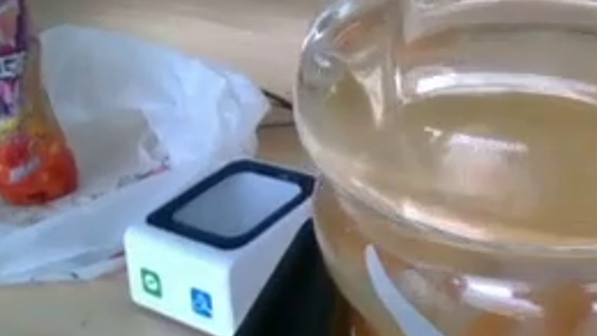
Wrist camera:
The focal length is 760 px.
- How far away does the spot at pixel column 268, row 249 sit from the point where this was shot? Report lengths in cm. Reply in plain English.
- The camera is separated from the spot at pixel column 268, row 249 by 47.8 centimetres.
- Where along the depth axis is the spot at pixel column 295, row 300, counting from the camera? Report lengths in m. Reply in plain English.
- In this image, the depth of the spot at pixel column 295, row 300 is roughly 0.103 metres.
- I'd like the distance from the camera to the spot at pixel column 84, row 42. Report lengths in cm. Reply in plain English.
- The spot at pixel column 84, row 42 appears at a camera distance of 78.2 centimetres.
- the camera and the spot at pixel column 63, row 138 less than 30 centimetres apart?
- No
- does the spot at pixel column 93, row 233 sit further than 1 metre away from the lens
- No
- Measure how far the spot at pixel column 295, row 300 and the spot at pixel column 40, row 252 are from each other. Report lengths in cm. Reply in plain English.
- Measured in 3D, the distance from the spot at pixel column 295, row 300 to the spot at pixel column 40, row 252 is 49.9 centimetres.
